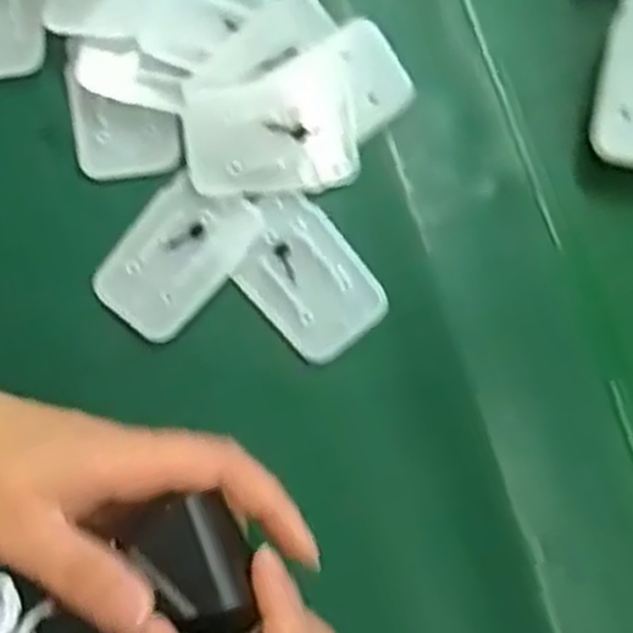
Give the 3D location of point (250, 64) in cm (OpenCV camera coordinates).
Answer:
(-2.8, -10.4, 38.2)

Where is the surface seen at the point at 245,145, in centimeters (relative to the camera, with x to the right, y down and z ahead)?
(-3.0, -7.0, 38.0)

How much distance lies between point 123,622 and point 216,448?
0.216 ft

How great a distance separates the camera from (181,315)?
37.0 cm

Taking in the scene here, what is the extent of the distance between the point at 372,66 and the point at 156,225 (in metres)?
0.11

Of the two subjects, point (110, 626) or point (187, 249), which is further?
point (187, 249)

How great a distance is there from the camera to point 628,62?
0.38 m

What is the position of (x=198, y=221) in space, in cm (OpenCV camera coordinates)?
(-4.9, -3.9, 37.9)

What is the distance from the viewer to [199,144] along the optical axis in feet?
1.24

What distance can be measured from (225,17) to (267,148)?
2.29 inches

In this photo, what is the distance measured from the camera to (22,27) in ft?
1.27

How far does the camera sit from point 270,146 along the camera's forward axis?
1.252ft

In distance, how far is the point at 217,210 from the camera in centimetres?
37.9

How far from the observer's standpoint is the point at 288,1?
38.5cm

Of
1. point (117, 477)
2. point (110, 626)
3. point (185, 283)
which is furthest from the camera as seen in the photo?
point (185, 283)

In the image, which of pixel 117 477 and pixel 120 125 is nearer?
pixel 117 477

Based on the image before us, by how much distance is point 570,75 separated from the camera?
0.42m

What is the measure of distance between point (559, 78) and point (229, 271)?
0.17m

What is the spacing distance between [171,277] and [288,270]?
0.05 m

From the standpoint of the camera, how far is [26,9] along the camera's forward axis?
38.8 cm

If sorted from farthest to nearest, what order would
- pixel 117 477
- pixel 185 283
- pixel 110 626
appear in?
1. pixel 185 283
2. pixel 117 477
3. pixel 110 626

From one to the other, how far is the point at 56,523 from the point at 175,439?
0.161 feet

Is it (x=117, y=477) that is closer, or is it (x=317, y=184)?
(x=117, y=477)
